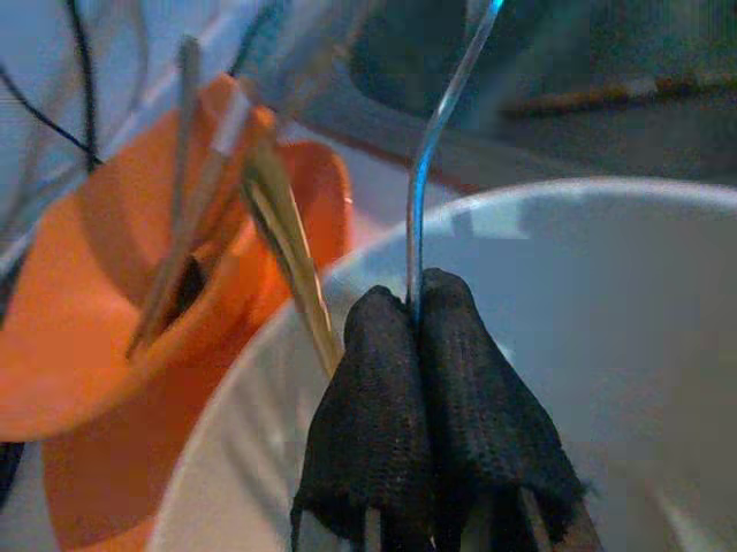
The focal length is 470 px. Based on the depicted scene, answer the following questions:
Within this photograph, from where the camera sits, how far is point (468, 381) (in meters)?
0.063

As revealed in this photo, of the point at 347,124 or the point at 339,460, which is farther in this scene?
the point at 347,124

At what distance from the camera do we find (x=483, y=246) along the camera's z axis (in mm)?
122

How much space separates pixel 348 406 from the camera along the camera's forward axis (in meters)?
0.063

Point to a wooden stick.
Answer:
(288,259)

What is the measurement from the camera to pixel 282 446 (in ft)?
0.459

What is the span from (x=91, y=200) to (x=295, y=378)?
0.735 feet

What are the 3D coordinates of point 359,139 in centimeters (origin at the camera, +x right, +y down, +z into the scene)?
(-0.7, -8.6, 28.6)

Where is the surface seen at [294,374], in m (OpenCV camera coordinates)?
(-0.023, 0.028, 0.139)

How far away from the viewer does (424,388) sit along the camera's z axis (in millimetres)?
69

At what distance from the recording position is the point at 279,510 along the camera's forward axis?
0.133 meters

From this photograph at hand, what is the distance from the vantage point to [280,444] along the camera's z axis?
0.459 ft

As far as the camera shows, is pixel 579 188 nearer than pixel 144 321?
Yes

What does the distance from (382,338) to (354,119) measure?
25.5cm

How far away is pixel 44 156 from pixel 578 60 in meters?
0.481

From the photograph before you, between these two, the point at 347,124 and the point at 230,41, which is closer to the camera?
the point at 347,124

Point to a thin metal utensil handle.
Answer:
(423, 163)

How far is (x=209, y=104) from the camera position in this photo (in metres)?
0.260

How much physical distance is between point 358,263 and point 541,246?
4.8cm
